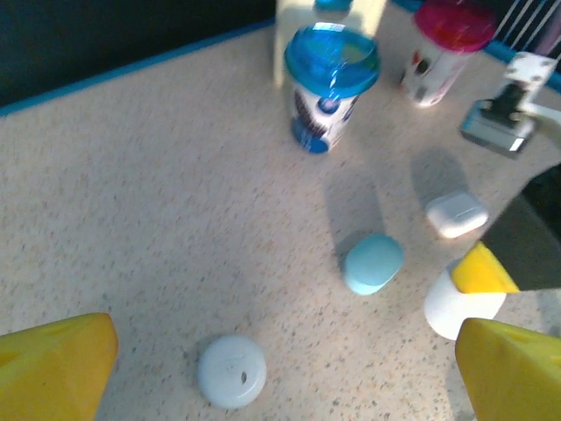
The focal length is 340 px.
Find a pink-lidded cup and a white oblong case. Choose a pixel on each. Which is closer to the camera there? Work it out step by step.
Pink-lidded cup: at (443, 44), depth ≈ 38.5 cm
White oblong case: at (456, 213), depth ≈ 33.8 cm
Comparison: 33.8 < 38.5
Closer to the camera: white oblong case
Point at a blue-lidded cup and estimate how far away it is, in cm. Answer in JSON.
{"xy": [331, 83], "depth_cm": 31.1}
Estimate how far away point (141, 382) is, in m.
0.246
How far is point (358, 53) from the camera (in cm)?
33.7
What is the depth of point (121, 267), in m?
0.296
